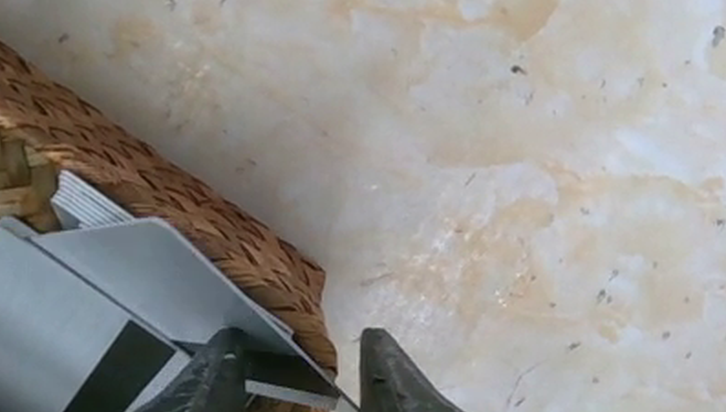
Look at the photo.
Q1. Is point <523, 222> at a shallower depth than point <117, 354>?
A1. Nope.

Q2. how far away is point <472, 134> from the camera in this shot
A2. 23.4 cm.

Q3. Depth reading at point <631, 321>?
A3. 24.6 cm.

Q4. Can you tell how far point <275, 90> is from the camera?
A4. 22.7 cm.

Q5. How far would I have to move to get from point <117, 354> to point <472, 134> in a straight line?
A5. 11.7 cm.

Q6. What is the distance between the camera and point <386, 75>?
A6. 23.0 cm.

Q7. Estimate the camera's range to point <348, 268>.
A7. 23.6 cm.

